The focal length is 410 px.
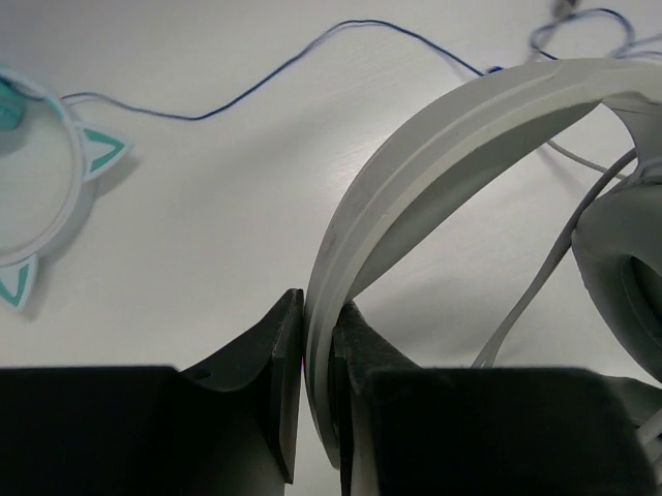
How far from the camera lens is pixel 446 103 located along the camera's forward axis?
11.0 cm

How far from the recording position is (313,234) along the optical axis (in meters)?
0.347

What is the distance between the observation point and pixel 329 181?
0.351m

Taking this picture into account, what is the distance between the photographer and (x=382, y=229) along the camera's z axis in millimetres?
100

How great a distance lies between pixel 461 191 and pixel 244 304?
262mm

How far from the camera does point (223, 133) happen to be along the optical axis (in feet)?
1.183

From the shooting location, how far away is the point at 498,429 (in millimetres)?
31

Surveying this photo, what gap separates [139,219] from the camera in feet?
1.170

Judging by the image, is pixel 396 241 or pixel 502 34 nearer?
pixel 396 241

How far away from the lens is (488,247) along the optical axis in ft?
1.111

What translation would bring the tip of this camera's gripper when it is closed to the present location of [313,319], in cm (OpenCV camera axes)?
(0.0, 0.2, -4.0)

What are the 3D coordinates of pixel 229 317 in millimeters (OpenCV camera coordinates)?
(-89, 54, 344)

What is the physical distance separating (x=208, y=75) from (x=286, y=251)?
178 millimetres

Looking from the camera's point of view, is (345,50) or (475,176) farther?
(345,50)

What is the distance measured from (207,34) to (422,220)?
1.145 feet

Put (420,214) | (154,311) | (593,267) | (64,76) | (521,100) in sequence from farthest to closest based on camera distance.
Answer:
(64,76)
(154,311)
(593,267)
(420,214)
(521,100)

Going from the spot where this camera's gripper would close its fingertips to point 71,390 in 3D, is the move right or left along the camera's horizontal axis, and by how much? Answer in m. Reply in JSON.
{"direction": "left", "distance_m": 0.016}

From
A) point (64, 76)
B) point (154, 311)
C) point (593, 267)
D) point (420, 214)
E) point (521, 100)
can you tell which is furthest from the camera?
point (64, 76)

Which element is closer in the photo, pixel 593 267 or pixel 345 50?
pixel 593 267

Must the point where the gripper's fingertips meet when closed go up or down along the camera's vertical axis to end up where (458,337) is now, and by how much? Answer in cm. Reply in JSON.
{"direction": "down", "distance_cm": 5.3}

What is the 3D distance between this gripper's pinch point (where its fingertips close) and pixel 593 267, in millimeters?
113

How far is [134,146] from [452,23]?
1.006 ft

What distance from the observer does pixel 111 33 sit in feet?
1.234

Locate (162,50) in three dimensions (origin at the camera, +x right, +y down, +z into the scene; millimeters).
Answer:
(-159, -189, 372)

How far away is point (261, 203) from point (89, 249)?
0.522 ft

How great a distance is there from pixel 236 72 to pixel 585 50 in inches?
12.21

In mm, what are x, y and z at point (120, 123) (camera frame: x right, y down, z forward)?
(-195, -119, 367)
